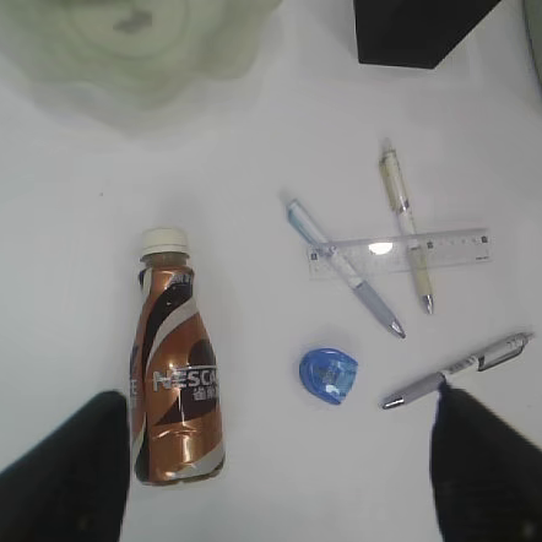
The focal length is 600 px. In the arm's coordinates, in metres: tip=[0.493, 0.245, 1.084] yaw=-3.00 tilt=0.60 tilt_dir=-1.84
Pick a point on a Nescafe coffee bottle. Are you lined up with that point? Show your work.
Nescafe coffee bottle: pixel (177, 367)
Where the gripper would land if lowered straight down: (161, 396)
Offset right in the image ≈ 0.009 m
Offset up in the image ≈ 0.018 m
Image right, in the arm's axes = (cos(yaw), sin(yaw)) = (cos(-3.00), sin(-3.00)) = (-0.990, -0.141)
Image up, in the arm's axes = (-sin(yaw), cos(yaw)) = (0.141, -0.990)
Move = offset right × image right + offset up × image up = 0.009 × (-0.990, -0.141) + 0.018 × (0.141, -0.990) = (-0.006, -0.019) m
New position = tip + move = (0.493, 0.245) + (-0.006, -0.019) = (0.487, 0.226) m
Distance to move = √((-0.006)² + (-0.019)²) = 0.01992 m
Lined up (within 0.02 m)? 0.01992 < 0.02, so yes
